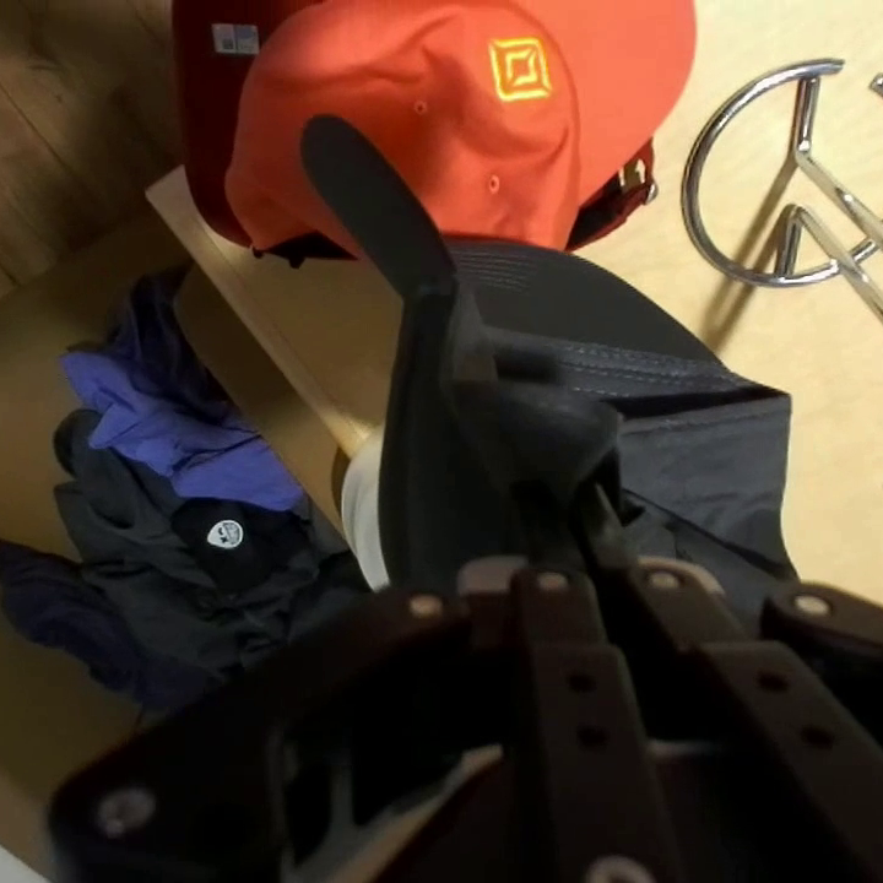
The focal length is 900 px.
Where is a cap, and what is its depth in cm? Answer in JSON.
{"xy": [509, 96], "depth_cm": 43.2}
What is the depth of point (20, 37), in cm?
127.2
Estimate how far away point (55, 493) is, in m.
1.04
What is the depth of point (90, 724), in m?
1.18
